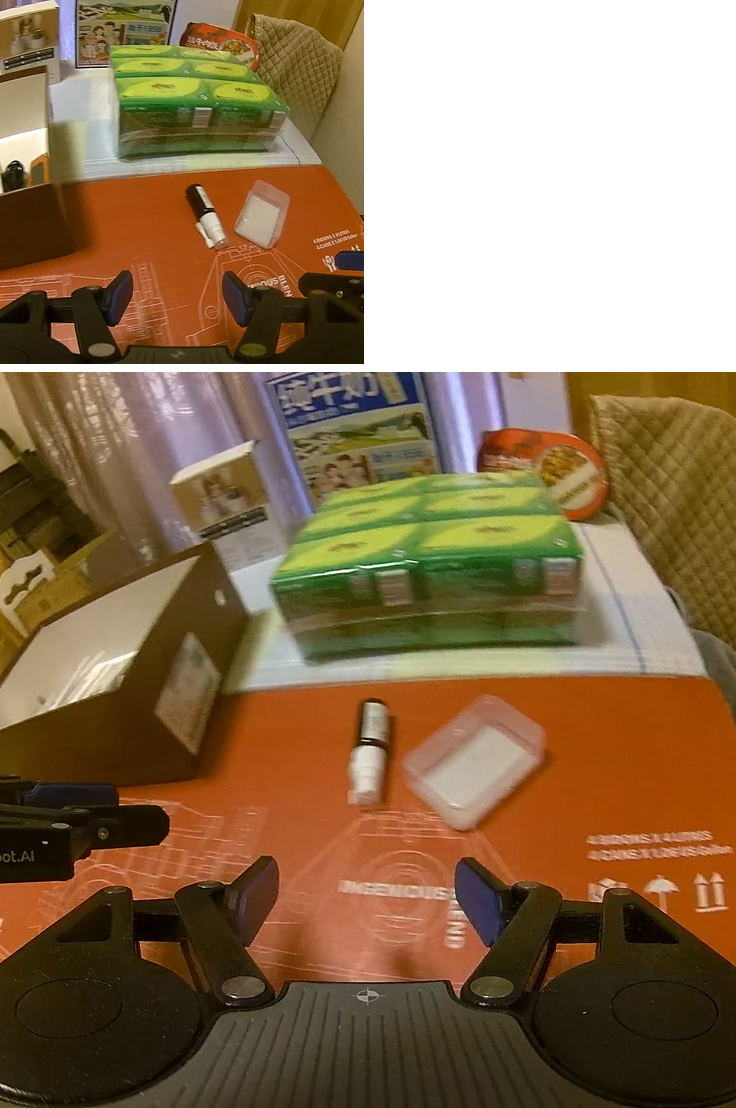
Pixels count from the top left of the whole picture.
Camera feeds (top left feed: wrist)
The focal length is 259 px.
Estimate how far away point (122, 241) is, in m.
0.294
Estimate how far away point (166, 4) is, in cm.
43.2
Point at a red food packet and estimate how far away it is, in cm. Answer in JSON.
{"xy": [220, 42], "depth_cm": 55.0}
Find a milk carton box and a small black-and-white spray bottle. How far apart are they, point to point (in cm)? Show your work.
Milk carton box: at (123, 28), depth ~ 46.8 cm
Small black-and-white spray bottle: at (205, 215), depth ~ 31.3 cm
Difference in the image plane ~ 45.0 cm
Depth difference = 46.8 - 31.3 = 15.5 cm
Total distance = sqrt(difference in the image plane**2 + depth difference**2) = sqrt(45.0**2 + 15.5**2) = 47.6 cm
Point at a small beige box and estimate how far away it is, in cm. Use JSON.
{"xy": [28, 39], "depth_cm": 35.6}
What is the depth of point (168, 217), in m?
0.325
